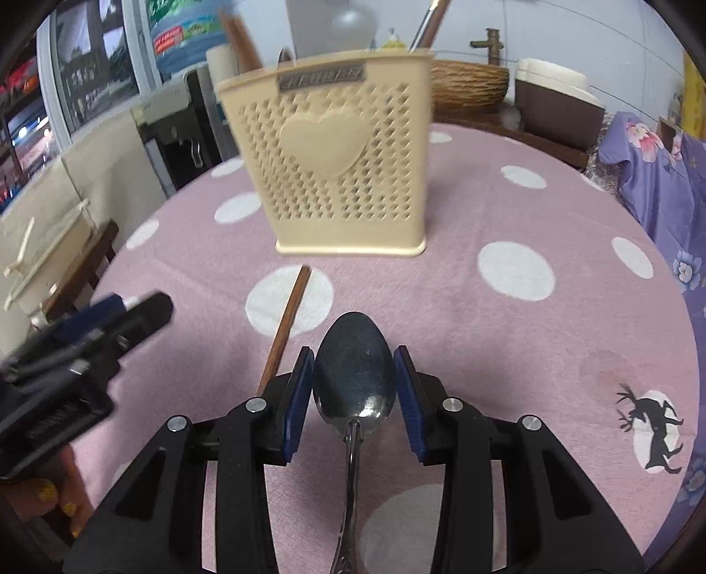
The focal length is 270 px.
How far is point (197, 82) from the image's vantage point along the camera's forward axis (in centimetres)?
47.6

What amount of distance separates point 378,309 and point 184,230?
280 millimetres

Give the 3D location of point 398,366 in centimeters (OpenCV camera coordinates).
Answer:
(1.9, 3.4, 10.8)

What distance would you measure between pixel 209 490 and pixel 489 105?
0.842 metres

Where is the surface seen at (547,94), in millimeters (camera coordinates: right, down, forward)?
(391, -384, 336)

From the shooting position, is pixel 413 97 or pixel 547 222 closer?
pixel 413 97

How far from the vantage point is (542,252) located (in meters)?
0.202

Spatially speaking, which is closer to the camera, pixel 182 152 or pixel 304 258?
pixel 304 258

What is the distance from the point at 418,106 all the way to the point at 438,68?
0.529 metres

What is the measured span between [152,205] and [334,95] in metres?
0.988

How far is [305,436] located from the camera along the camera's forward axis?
13.0 centimetres

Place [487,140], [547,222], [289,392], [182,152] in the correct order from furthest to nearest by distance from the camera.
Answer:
[182,152], [487,140], [547,222], [289,392]

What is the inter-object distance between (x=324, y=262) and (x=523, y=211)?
0.219m

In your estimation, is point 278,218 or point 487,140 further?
point 487,140

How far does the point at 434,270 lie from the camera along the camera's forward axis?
20.3 cm

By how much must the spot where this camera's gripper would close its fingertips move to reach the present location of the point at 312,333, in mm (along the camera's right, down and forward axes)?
(-29, -4, 48)

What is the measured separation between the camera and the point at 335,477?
0.114 meters

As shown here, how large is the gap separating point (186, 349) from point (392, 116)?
8.49 inches

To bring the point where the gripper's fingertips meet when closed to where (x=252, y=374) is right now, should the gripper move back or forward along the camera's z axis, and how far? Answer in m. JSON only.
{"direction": "forward", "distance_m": 0.031}

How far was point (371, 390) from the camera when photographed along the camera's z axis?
102 millimetres

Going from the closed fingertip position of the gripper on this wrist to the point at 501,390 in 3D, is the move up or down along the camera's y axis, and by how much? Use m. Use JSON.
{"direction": "down", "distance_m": 0.025}

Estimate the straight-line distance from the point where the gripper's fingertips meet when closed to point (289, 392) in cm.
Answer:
5.1

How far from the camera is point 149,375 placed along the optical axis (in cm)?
16.3

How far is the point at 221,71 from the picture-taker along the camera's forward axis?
1.535ft

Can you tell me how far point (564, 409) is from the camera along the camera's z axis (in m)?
0.114

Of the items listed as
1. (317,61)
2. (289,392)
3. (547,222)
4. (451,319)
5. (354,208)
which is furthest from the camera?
(547,222)

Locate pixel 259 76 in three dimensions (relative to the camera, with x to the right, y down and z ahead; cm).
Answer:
(-5.6, -12.5, 12.0)
